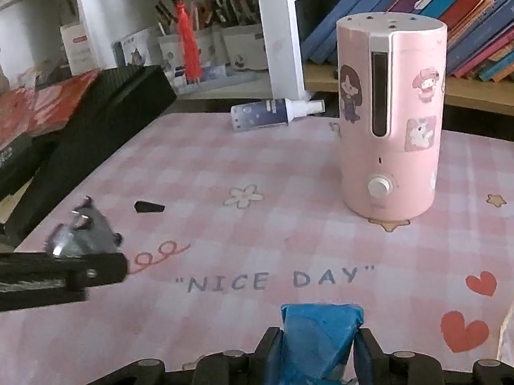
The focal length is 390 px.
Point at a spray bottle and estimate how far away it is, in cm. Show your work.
Location: (273, 113)
Edge pixels: (231, 119), (324, 103)
Span in the image = √((324 − 231)² + (119 − 103)²) = 94 px
Physical span ≈ 11.9 cm
Distance from the camera = focal length × physical span / span in the image = 390 × 11.9 / 94 = 49.4 cm
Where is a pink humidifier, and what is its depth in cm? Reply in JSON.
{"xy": [389, 123], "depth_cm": 26.2}
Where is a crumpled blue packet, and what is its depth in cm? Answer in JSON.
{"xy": [315, 347], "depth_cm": 13.0}
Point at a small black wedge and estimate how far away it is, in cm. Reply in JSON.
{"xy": [149, 207], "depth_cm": 36.9}
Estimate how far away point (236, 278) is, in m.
0.297
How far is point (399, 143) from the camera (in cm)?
27.5
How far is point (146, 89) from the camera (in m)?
0.534
